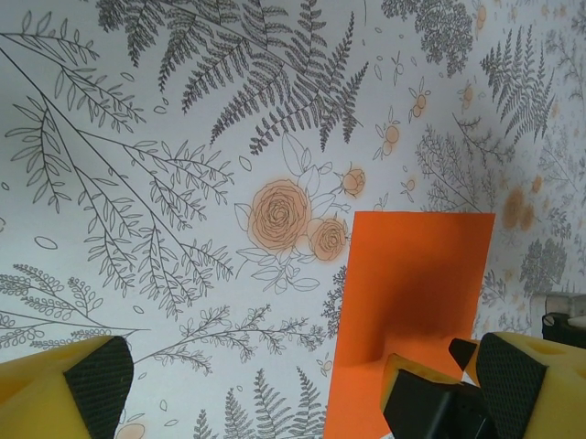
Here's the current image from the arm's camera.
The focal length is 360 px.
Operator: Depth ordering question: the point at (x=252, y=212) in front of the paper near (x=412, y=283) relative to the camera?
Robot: yes
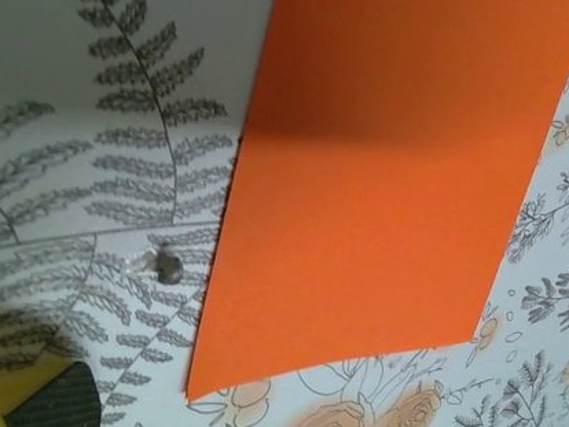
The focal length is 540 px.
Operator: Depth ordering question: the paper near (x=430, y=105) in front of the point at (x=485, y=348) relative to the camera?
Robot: yes
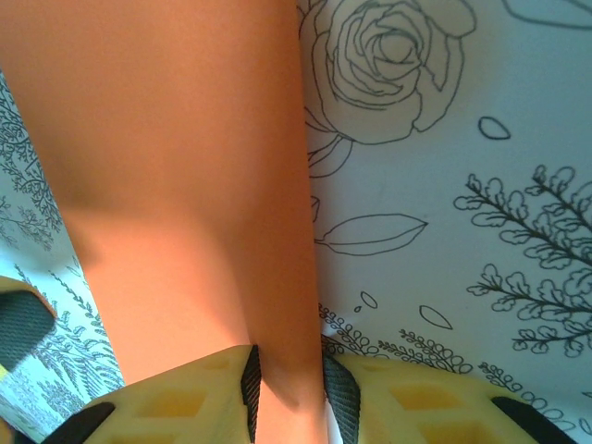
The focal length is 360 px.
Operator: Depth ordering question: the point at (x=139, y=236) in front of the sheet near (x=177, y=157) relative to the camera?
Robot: no
